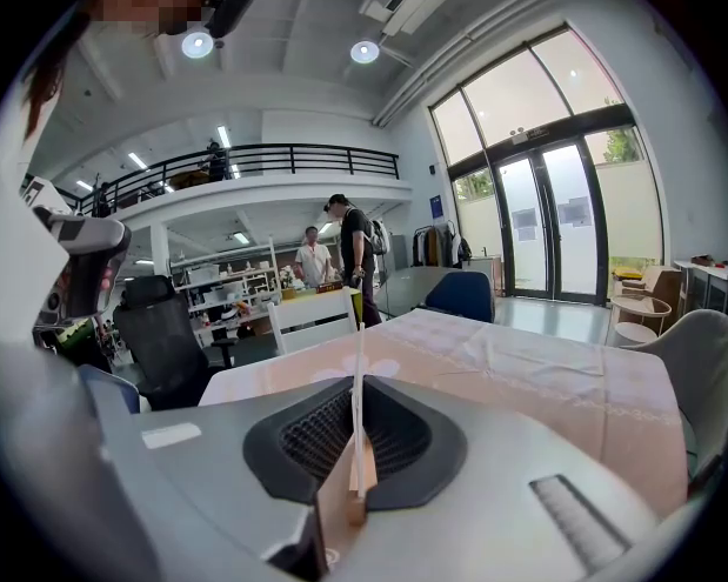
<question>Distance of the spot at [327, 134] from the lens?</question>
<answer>331 centimetres.</answer>
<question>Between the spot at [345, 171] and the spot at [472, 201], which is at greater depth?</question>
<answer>The spot at [345, 171].</answer>
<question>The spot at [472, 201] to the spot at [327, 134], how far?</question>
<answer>354 centimetres.</answer>
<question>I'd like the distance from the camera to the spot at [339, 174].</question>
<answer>314 centimetres.</answer>
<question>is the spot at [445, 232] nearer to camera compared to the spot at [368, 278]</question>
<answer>Nope.</answer>
